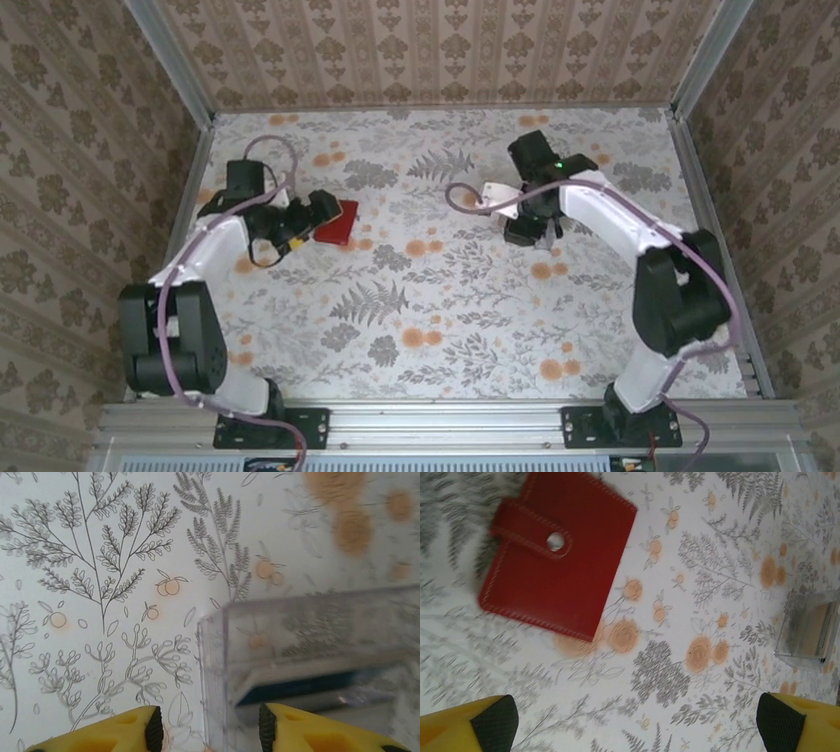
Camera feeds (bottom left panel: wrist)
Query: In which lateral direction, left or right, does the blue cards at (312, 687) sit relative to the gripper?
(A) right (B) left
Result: A
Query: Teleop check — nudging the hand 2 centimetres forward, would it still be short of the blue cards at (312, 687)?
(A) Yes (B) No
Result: A
